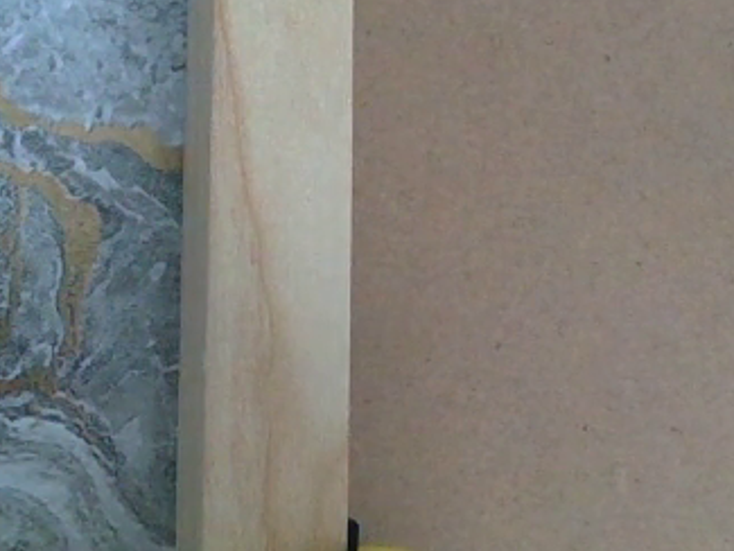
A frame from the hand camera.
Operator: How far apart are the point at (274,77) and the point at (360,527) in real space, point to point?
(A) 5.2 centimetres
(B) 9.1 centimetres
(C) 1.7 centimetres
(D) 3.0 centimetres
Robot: A
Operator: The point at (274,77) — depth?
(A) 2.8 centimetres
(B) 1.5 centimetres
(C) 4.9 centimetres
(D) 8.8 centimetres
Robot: D
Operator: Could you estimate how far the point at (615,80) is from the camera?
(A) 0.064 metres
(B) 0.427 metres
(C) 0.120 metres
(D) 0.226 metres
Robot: C
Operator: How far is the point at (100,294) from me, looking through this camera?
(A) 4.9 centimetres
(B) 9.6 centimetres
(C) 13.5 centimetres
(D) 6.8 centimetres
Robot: B
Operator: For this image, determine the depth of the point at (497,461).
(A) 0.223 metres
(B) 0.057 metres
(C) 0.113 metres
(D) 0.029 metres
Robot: C
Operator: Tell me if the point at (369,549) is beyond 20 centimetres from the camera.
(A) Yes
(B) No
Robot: B
